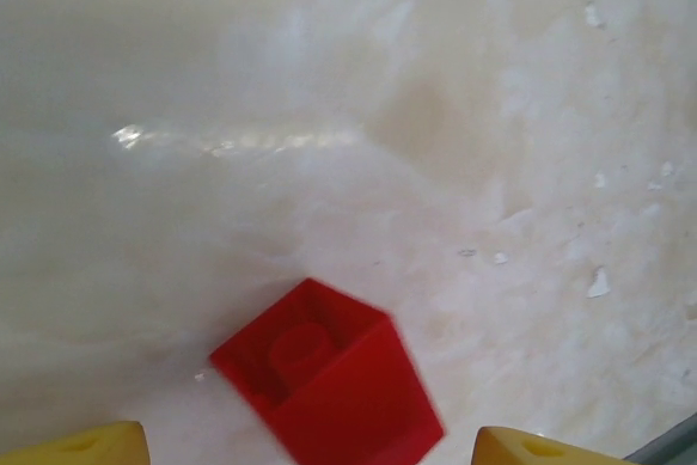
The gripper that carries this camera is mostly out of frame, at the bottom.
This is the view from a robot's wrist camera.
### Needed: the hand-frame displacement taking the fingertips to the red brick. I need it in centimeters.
right: 0.4 centimetres; up: 1.2 centimetres; forward: 0.0 centimetres

